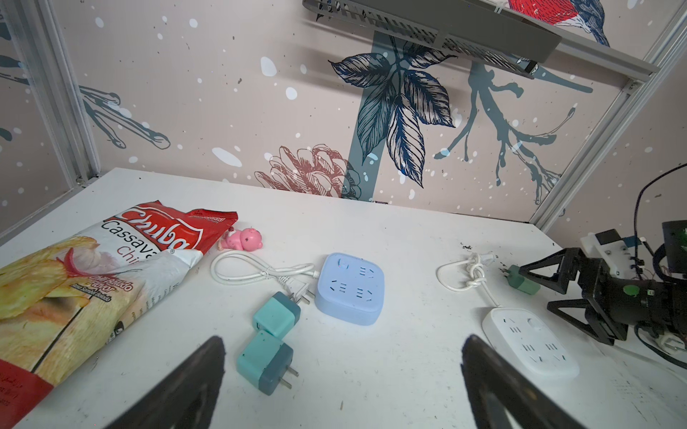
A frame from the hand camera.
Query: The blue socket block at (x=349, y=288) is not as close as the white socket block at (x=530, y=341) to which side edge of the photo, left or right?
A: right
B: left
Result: A
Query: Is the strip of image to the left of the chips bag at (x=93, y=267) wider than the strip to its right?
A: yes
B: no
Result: B
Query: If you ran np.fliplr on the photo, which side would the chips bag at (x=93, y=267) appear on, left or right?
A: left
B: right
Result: B
